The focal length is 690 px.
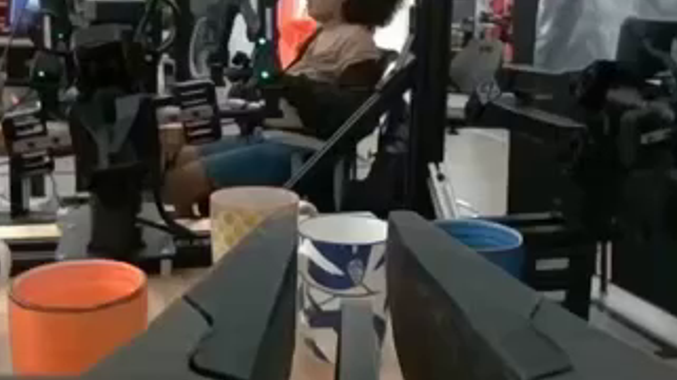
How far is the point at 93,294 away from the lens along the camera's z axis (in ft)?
1.51

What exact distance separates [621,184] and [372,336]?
2.595 feet

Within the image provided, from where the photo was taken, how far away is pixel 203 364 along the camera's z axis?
0.06m

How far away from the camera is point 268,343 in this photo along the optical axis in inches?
2.62

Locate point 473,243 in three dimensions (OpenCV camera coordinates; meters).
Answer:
(0.116, 0.045, 0.613)

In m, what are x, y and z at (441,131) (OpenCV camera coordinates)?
(0.124, -0.072, 0.841)

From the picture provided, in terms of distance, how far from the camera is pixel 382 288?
1.832 ft

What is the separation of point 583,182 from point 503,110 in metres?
0.18

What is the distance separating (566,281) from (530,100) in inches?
11.49

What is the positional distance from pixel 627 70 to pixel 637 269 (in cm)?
227.4

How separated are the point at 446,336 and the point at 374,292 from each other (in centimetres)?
48.1

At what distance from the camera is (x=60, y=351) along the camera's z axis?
411 millimetres

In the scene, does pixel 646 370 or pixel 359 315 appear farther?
pixel 359 315

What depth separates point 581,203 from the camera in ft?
3.06

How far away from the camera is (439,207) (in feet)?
2.71

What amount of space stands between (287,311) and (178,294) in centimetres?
63.6

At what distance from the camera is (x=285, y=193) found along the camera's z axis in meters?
0.68

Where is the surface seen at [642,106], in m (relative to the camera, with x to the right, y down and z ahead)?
(0.342, -0.096, 0.793)

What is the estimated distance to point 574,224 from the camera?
92.7 centimetres
